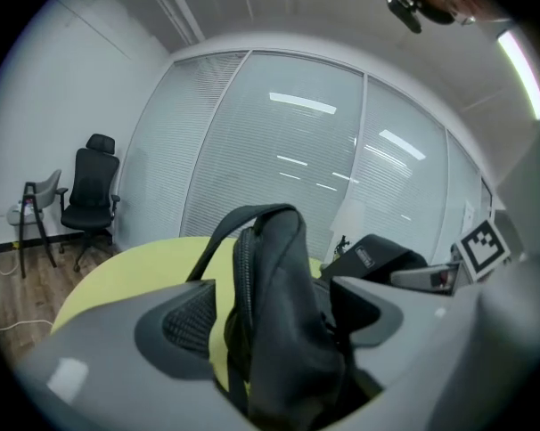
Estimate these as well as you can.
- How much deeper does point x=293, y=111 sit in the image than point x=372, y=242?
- 584 mm
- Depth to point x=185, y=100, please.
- 886 mm
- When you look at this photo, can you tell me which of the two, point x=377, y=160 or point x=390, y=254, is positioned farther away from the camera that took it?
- Point x=377, y=160
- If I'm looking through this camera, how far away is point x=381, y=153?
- 761 mm
